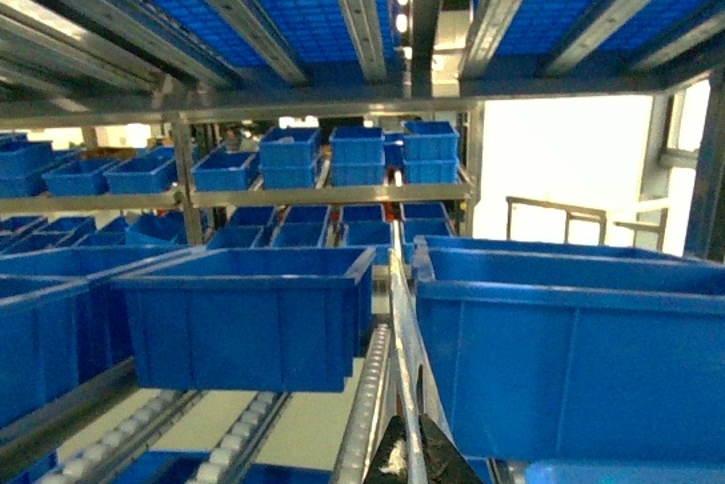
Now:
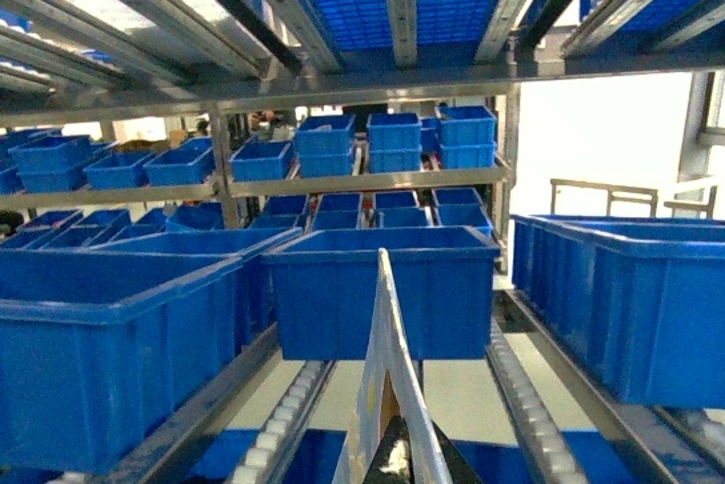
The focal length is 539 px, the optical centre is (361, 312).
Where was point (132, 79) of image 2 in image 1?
[25, 90]
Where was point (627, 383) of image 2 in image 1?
hidden
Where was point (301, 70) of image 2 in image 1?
[197, 85]
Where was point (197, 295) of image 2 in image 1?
[2, 323]
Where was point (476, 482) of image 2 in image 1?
on the gripper
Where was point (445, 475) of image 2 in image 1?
on the gripper
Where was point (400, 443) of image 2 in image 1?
on the gripper
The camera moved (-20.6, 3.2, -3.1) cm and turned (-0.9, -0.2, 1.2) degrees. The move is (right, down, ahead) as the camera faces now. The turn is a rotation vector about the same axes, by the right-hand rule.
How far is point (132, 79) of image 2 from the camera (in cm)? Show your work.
Same point in image 1: (25, 90)
Lens distortion: small
Without the rotation = (25, 90) rotated by (0.9, 0.2, -1.2) degrees = (21, 88)
Disparity in x = 21 - 132 = -111 px
Pixels from centre = 21 - 361 = -340 px
Depth = (focal length * move right - pixels from centre * move ahead) / disparity = (539 * (-20.6) - (-340) * (-3.1)) / (-111) = (-11103.4 - 1054) / (-111) = -12157.4 / (-111) = 109.5 cm
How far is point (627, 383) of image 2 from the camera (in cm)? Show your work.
Same point in image 1: hidden, so can't triangulate
Depth ~ 55.6 cm
